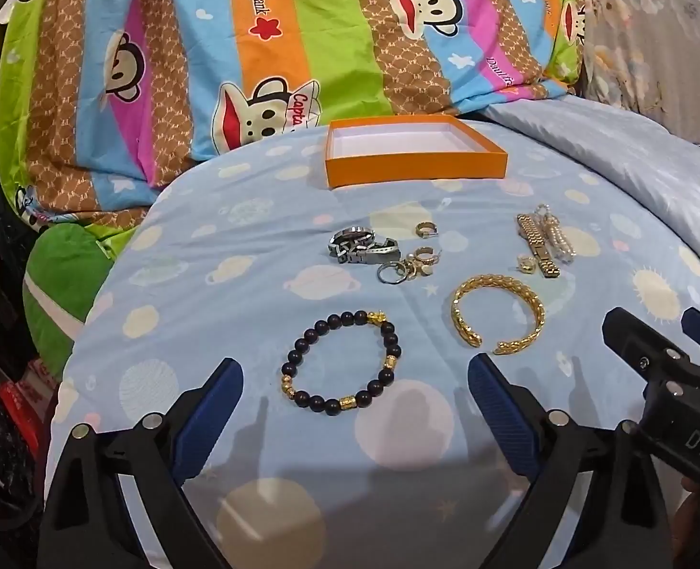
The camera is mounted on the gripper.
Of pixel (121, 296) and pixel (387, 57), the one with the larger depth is pixel (387, 57).
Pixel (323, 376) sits fifteen centimetres from the camera.
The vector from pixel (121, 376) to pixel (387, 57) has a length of sixty-eight centimetres.
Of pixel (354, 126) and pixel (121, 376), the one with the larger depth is pixel (354, 126).
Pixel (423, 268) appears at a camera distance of twenty centimetres.
